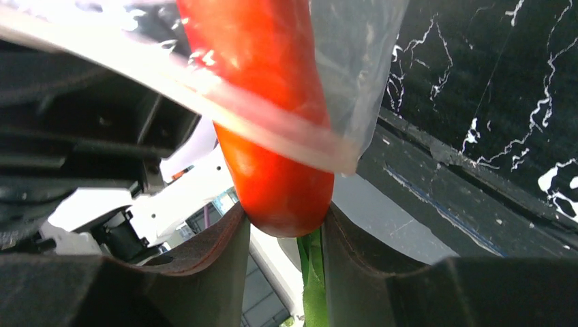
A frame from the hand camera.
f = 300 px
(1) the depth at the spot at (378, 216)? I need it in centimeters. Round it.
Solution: 50 cm
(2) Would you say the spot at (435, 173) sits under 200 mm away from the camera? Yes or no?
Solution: No
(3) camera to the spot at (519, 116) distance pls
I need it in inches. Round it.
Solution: 9 in
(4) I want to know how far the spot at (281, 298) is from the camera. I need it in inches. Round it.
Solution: 87 in
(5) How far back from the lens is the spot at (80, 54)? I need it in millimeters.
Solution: 109 mm
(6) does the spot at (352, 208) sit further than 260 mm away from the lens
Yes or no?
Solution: Yes
